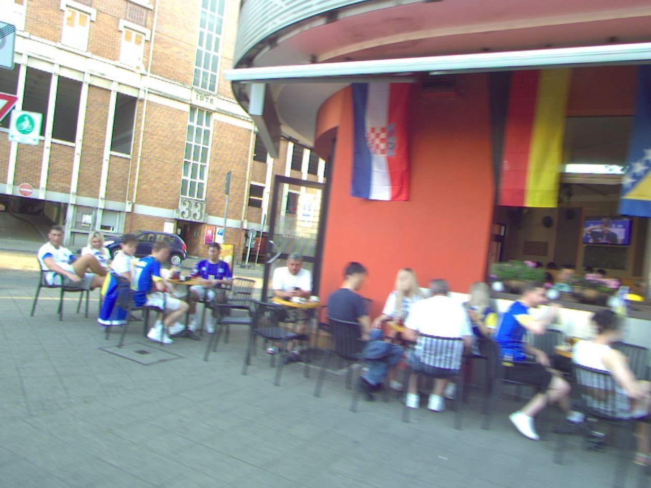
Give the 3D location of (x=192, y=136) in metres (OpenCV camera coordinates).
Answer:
(-7.53, -5.90, 29.74)

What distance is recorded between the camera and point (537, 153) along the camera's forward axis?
215 inches

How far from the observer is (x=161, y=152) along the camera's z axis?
28555 millimetres

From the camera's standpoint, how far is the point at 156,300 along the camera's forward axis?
20.7ft

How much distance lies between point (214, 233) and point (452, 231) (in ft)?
83.9

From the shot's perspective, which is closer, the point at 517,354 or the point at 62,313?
the point at 517,354

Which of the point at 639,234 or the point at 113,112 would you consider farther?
the point at 113,112

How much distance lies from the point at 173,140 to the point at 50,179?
640 centimetres

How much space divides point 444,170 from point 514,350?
2.60 meters

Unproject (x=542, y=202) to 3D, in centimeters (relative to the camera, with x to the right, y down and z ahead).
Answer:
(239, -45, 547)

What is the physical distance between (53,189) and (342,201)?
75.0 feet

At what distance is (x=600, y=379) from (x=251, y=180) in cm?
2934

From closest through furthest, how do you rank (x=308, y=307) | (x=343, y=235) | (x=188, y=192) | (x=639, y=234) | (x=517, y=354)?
(x=517, y=354)
(x=308, y=307)
(x=343, y=235)
(x=639, y=234)
(x=188, y=192)

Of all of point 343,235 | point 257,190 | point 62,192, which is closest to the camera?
point 343,235

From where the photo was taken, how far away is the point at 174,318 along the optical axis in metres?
6.44

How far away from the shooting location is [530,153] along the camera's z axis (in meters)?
5.51

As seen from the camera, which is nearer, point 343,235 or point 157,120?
point 343,235

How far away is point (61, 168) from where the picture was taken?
26004 mm

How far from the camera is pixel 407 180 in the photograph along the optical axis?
6530 millimetres

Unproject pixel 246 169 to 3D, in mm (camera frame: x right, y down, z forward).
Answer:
(-4745, -4323, 31457)

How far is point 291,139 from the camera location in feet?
40.7

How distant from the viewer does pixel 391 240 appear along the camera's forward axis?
666 cm

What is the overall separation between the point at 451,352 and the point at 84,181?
2611 centimetres
